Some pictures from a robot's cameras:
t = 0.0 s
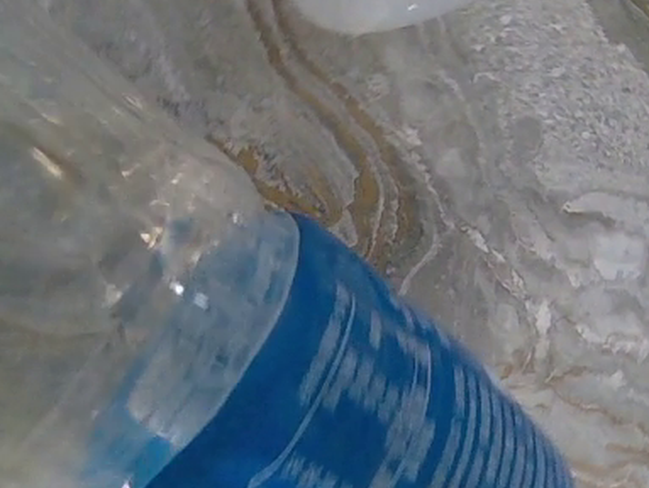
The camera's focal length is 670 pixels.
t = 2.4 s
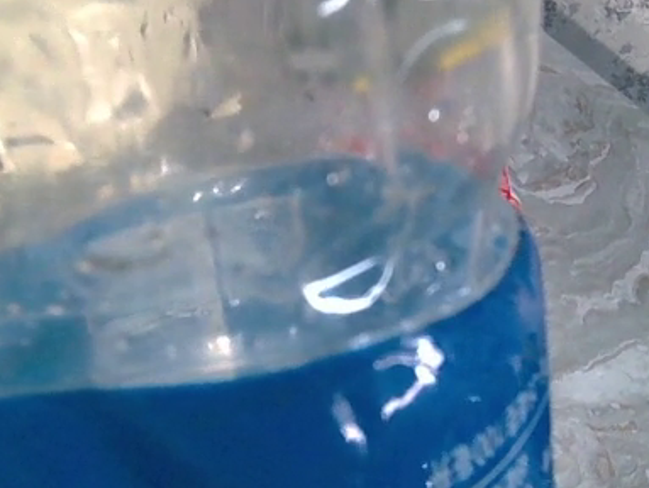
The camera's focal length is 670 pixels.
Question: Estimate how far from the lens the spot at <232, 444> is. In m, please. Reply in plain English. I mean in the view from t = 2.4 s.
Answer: Its depth is about 0.032 m.

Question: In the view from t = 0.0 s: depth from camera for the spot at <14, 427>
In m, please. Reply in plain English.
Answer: Estimated at 0.124 m.

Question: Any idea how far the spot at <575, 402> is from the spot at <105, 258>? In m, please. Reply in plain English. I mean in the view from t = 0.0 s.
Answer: It comes to 0.140 m.

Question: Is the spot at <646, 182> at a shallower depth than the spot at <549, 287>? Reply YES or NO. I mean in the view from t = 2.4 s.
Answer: NO.

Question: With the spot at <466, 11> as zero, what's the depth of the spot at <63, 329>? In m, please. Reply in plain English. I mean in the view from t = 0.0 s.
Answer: My estimate is -0.056 m.

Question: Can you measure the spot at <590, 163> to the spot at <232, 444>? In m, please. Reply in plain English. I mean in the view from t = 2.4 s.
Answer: The distance is about 0.529 m.

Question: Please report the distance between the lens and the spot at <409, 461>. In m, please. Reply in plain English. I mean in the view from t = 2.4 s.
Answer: Roughly 0.033 m from the viewpoint.

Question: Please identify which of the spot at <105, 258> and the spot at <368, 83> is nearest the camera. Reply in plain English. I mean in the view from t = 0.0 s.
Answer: Should be the spot at <105, 258>.

